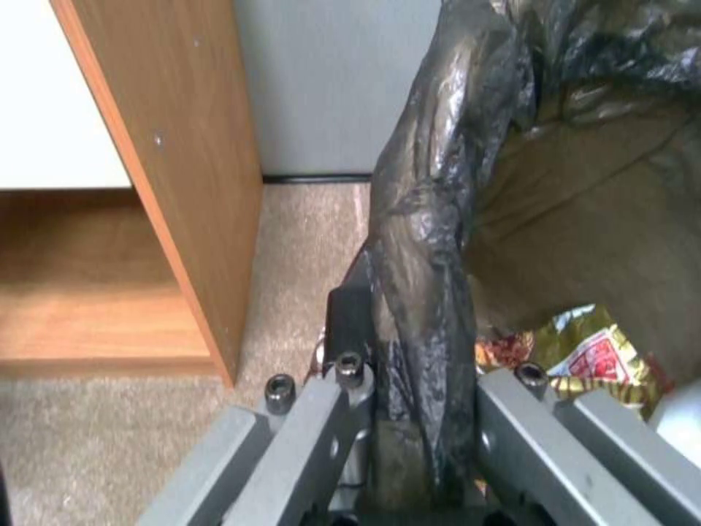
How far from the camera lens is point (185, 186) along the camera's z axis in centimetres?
37.8

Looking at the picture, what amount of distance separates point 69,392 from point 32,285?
13.1 centimetres

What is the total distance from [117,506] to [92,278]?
0.813 ft

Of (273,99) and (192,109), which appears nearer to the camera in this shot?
(192,109)

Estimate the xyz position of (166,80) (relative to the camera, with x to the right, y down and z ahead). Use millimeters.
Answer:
(-175, -130, 338)

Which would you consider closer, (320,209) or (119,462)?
(119,462)

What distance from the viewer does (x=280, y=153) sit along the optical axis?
685mm

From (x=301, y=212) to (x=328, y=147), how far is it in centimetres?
10.7

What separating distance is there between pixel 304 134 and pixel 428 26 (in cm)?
25.1

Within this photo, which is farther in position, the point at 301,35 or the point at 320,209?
the point at 320,209

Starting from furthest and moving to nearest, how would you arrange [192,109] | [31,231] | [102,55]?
1. [31,231]
2. [192,109]
3. [102,55]

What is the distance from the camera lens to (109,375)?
0.538 meters

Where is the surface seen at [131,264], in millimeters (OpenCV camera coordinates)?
(-339, 2, 549)

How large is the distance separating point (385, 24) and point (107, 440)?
0.598 m

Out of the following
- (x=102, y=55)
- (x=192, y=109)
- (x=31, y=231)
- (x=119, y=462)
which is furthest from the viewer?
(x=31, y=231)

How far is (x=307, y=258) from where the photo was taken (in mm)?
644

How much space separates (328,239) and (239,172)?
0.183m

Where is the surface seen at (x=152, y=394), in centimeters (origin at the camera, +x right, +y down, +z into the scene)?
(-29.6, 14.8, 53.1)

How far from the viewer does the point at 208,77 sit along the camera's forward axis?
0.438 m

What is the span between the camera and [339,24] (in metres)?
0.531

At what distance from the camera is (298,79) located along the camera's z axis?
0.588 meters

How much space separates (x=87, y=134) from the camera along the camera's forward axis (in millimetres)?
285

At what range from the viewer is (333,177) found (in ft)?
2.399
